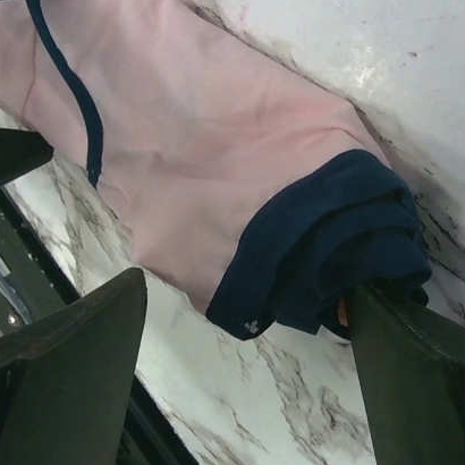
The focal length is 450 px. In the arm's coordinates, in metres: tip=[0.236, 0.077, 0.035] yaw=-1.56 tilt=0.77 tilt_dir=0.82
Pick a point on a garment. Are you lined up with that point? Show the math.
Garment: at (219, 155)
Going straight down, the gripper lands at: (243, 276)
Offset right in the picture ~ -0.016 m
Offset up in the picture ~ 0.038 m
Picture right, in the arm's axes = (cos(yaw), sin(yaw)) = (cos(-1.56), sin(-1.56)) = (0.011, -1.000)
Picture up, in the arm's axes = (-sin(yaw), cos(yaw)) = (1.000, 0.011)
Move = offset right * picture right + offset up * picture up = -0.016 * (0.011, -1.000) + 0.038 * (1.000, 0.011) = (0.038, 0.016) m
New position = tip + move = (0.236, 0.077) + (0.038, 0.016) = (0.274, 0.093) m
Length of the move = sqrt(0.038**2 + 0.016**2) = 0.041 m
Lined up (within 0.02 m)? 0.041 >= 0.02, so no
